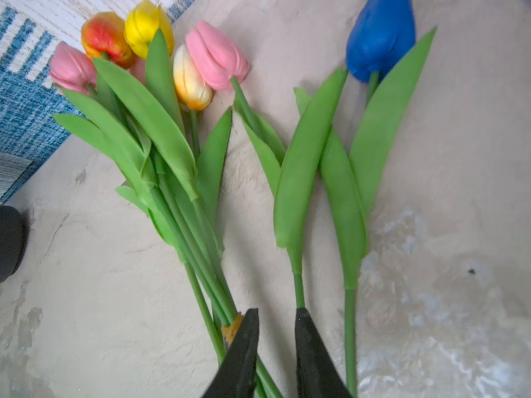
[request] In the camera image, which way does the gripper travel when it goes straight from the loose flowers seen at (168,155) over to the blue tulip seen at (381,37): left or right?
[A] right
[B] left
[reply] A
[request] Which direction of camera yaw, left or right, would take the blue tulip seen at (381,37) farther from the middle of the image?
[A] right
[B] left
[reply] B
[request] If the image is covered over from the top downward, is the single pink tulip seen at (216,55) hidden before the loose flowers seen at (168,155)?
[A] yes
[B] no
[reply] A
